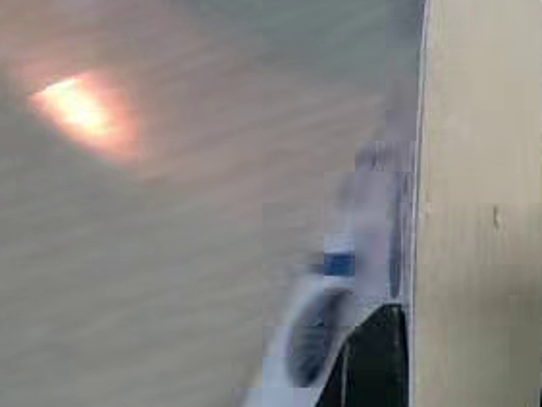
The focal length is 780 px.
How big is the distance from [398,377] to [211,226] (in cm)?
82.9

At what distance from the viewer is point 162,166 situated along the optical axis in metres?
0.948

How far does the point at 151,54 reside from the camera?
101.5cm

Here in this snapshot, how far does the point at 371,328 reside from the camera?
0.279ft

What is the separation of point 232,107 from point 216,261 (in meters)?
0.188

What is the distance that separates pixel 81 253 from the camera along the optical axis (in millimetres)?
949

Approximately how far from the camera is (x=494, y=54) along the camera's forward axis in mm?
71

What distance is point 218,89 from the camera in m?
0.959

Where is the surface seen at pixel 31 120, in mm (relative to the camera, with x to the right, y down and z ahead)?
(-298, -104, 1044)

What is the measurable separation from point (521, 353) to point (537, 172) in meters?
0.017

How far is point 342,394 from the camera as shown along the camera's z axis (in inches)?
3.02

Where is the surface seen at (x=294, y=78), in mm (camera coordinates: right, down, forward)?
(29, -146, 923)

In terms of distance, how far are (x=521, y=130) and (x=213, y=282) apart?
0.820 metres

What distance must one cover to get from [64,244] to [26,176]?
11.3 cm

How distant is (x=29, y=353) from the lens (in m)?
0.931

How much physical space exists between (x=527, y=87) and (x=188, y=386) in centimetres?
82.3

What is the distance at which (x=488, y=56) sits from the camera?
71 mm

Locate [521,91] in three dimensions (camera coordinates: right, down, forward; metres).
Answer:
(0.023, -0.010, 0.070)
